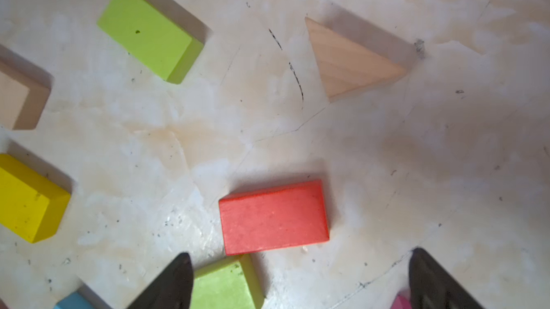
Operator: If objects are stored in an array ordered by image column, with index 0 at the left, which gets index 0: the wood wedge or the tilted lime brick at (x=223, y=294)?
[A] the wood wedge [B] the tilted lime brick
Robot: B
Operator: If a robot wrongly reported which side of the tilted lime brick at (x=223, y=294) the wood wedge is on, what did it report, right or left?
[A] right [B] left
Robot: B
